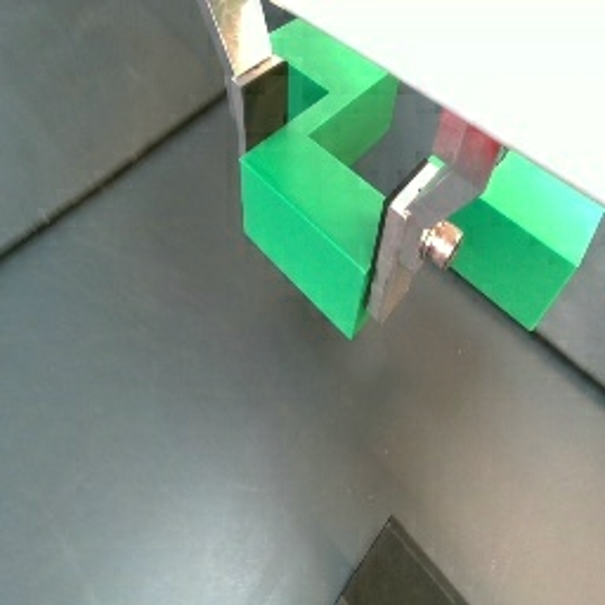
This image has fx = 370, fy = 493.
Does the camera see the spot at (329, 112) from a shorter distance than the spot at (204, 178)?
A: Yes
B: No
A
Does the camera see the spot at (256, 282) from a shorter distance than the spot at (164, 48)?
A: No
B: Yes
B
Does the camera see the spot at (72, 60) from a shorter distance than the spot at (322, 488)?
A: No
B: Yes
A
